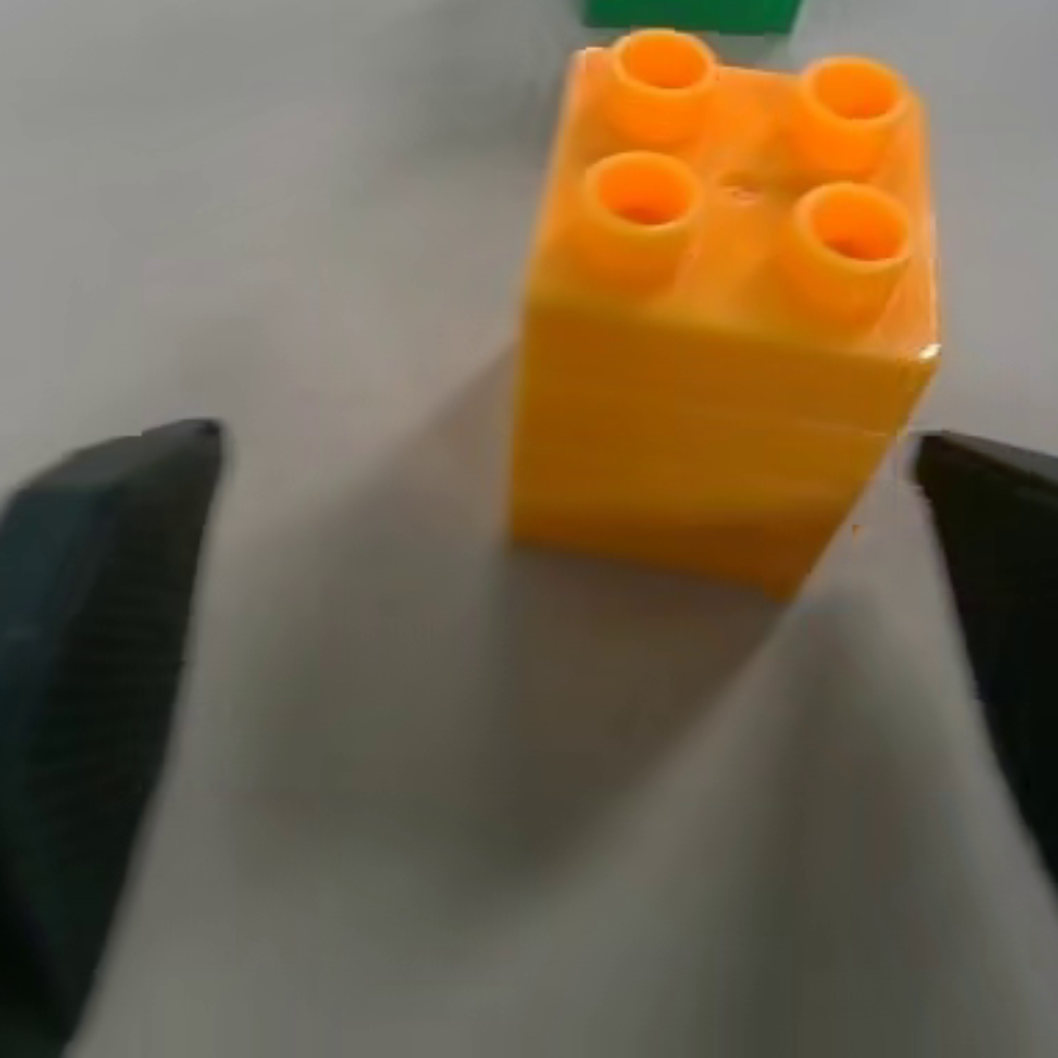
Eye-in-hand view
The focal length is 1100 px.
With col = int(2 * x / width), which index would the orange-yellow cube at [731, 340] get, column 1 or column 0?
column 1
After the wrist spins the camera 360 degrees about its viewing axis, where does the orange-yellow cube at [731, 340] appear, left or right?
right
